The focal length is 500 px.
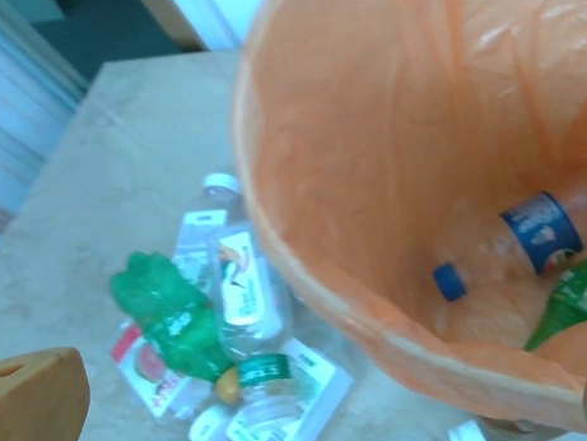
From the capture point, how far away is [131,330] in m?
0.502

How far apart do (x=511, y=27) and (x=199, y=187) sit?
16.57 inches

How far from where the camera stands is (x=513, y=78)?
339 millimetres

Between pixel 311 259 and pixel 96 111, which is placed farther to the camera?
pixel 96 111

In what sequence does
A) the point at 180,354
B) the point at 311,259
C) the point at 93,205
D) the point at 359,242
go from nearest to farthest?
the point at 311,259 → the point at 359,242 → the point at 180,354 → the point at 93,205

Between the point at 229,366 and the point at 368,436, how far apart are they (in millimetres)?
126

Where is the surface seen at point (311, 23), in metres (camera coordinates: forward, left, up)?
(0.249, -0.009, 0.100)

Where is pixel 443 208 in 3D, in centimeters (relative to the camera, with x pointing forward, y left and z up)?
(42.1, -12.9, 1.0)

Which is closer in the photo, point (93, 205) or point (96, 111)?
point (93, 205)

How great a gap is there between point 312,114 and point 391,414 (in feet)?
0.881

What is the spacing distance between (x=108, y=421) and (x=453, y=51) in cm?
46.8

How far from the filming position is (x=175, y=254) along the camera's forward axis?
0.592m

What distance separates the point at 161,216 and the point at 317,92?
1.346ft

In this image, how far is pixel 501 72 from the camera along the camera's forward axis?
1.098ft

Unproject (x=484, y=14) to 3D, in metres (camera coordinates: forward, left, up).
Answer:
(0.298, -0.120, 0.129)

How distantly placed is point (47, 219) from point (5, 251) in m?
0.072

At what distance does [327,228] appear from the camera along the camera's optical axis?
26.7 cm

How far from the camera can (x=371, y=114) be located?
1.027 ft

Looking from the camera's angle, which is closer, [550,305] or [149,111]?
[550,305]

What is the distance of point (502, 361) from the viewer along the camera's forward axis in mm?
125

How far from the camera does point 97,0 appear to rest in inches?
113.87

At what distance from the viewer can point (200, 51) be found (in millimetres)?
811

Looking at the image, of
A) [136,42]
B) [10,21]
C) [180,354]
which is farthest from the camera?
[136,42]
